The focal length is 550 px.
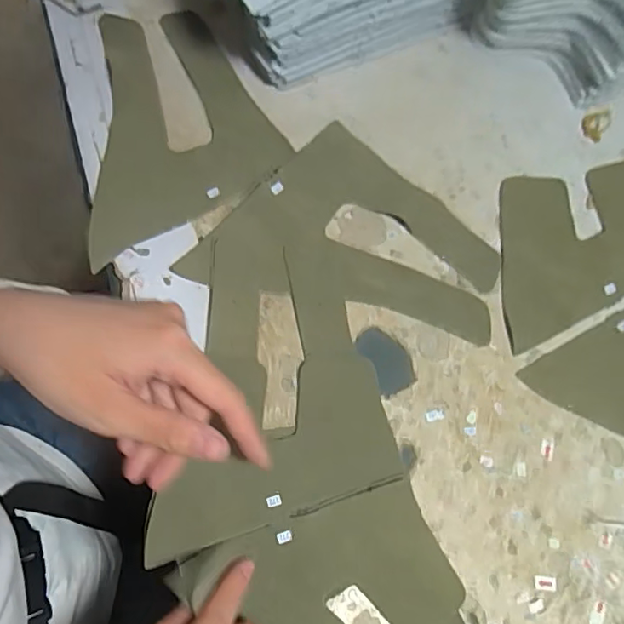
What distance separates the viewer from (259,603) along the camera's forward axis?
10.61 inches

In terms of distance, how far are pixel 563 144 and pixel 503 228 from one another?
0.259ft

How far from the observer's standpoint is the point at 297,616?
27.0cm

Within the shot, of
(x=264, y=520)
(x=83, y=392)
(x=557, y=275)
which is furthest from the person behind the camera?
(x=557, y=275)

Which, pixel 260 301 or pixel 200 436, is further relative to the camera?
pixel 260 301

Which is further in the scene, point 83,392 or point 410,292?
point 410,292

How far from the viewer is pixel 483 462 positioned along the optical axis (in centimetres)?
32.4

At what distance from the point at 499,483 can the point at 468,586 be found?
0.200 feet

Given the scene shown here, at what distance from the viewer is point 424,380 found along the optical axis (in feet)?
1.106

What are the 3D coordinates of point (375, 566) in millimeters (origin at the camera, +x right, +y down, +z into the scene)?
(34, 138, 287)

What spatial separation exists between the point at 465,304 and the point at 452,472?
10.5cm

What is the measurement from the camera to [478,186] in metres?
0.393

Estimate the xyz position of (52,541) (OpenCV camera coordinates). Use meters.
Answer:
(-0.173, 0.153, 0.330)

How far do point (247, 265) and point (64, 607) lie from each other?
25.3cm

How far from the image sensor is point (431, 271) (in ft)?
1.199

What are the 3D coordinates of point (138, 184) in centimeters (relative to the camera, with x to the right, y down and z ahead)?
(-11.3, -7.9, 35.6)

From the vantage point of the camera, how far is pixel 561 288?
376 millimetres

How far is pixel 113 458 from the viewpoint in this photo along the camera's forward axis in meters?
0.479

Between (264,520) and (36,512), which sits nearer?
(264,520)

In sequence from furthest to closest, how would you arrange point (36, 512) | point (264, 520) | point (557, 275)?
point (557, 275)
point (36, 512)
point (264, 520)

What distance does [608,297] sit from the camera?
37.6 centimetres

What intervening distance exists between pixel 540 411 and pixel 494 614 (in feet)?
0.391

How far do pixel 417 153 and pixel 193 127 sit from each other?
14.9cm
